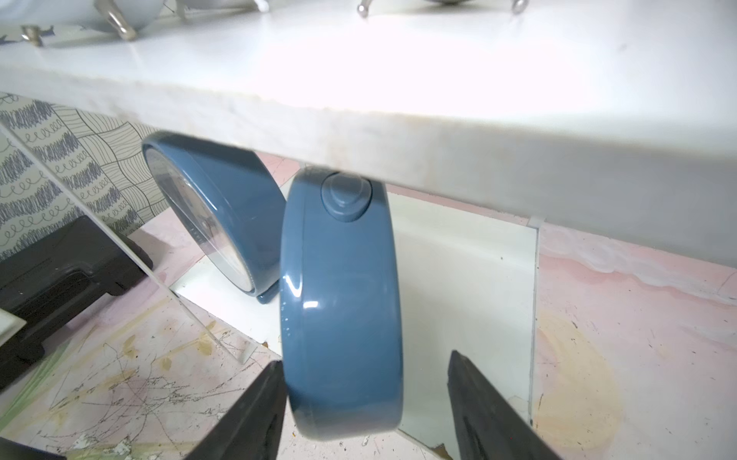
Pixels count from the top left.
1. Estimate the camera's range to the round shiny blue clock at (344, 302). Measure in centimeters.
8 centimeters
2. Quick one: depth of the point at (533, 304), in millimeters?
196 millimeters
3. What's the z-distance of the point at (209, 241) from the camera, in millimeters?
220 millimeters
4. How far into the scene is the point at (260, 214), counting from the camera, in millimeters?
154 millimeters
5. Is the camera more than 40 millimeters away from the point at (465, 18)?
Yes
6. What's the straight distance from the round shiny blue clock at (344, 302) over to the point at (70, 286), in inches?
22 inches
